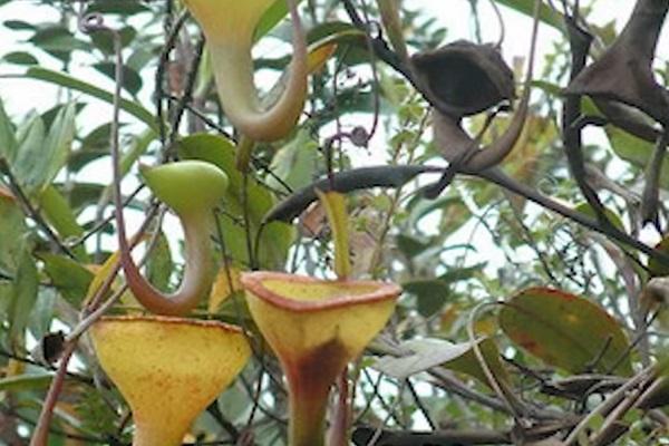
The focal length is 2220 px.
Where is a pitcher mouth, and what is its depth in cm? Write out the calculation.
Pixel: (319, 288)
Opposite edges: (244, 287), (397, 294)
Apparent size = sqrt((397 - 244)^2 + (294 - 287)^2) = 153 px
True size ≈ 5.5 cm
Depth = focal length * true size / apparent size = 2220 * 5.5 / 153 = 79.8 cm
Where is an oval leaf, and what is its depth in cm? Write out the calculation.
Pixel: (566, 331)
Opposite edges: (504, 306), (629, 359)
Apparent size = sqrt((629 - 504)^2 + (359 - 306)^2) = 136 px
True size ≈ 6.4 cm
Depth = focal length * true size / apparent size = 2220 * 6.4 / 136 = 104.5 cm
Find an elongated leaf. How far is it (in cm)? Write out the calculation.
Pixel: (345, 185)
Opposite edges: (264, 216), (440, 170)
Apparent size = sqrt((440 - 264)^2 + (216 - 170)^2) = 182 px
True size ≈ 7.7 cm
Depth = focal length * true size / apparent size = 2220 * 7.7 / 182 = 93.9 cm
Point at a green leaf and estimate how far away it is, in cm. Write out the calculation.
Pixel: (91, 91)
Opposite edges: (29, 68), (155, 119)
Apparent size = sqrt((155 - 29)^2 + (119 - 68)^2) = 136 px
True size ≈ 6.8 cm
Depth = focal length * true size / apparent size = 2220 * 6.8 / 136 = 111.0 cm
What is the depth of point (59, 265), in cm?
113.0
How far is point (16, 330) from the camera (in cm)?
114.9
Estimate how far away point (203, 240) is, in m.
0.871
